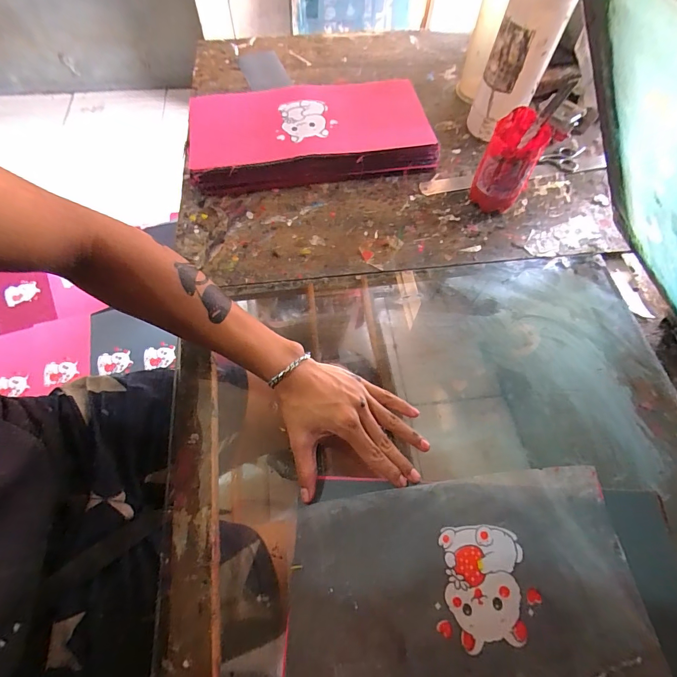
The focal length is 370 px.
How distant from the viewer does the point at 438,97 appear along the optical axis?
656 millimetres

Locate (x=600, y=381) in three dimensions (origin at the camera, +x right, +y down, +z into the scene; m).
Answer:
(0.304, 0.050, 0.434)

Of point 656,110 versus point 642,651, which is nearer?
point 656,110

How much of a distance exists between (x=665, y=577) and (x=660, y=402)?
0.587 feet

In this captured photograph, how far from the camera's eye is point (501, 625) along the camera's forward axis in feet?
1.055

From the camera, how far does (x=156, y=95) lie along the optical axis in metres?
1.618

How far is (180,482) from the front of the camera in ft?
1.257

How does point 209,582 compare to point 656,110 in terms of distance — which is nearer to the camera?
point 656,110

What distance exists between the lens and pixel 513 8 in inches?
17.94

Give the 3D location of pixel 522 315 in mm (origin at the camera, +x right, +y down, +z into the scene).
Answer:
(232, -29, 473)

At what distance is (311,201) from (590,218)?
411 millimetres

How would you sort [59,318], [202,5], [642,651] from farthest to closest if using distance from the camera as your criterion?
[202,5]
[59,318]
[642,651]

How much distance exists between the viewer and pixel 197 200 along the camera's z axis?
1.788ft

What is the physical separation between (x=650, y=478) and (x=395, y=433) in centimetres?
26.8

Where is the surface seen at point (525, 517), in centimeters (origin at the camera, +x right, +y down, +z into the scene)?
(17.9, 17.2, 35.8)

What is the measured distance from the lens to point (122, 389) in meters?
0.462

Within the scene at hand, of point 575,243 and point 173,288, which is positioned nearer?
point 173,288

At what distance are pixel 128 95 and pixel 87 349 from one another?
1.192 meters

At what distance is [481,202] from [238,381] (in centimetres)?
42.7

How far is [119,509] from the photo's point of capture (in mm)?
398

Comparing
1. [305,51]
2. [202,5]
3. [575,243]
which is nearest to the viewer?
[575,243]

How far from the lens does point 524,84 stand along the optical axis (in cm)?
52.7

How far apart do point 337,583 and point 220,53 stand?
887 millimetres
